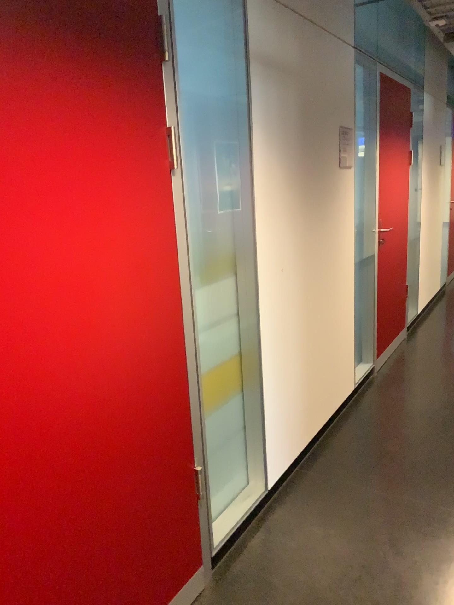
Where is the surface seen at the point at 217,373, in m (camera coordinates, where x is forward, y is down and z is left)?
(2.10, 0.32, 0.04)

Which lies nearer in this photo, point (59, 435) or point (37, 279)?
point (37, 279)

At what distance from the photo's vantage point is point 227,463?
2.16 metres

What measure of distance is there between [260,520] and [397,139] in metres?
2.92

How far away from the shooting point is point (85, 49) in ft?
4.00

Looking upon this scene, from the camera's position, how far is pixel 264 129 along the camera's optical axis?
6.68ft

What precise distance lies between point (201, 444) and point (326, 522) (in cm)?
77

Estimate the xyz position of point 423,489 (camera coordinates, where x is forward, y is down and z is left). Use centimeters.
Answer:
(233, 90, -91)

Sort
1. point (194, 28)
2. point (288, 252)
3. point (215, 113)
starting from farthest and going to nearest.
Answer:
point (288, 252), point (215, 113), point (194, 28)

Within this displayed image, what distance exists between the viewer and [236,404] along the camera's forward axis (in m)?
2.18

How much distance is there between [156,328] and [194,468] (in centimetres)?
56

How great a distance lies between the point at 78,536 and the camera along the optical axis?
1.31 m

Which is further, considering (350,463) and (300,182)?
(350,463)

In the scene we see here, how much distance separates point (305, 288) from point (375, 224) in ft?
3.99

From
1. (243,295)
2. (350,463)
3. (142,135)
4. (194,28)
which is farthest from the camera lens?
(350,463)

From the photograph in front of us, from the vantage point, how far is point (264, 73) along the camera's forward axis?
2.01 metres

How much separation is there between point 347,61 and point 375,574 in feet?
8.27

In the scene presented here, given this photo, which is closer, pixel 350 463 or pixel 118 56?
pixel 118 56

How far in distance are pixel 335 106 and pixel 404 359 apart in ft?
7.15

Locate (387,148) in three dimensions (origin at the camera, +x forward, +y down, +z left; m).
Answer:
(3.63, -1.06, -1.17)

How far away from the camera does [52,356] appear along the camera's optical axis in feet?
3.95

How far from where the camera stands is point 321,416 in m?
2.88

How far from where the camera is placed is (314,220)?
2.56 m
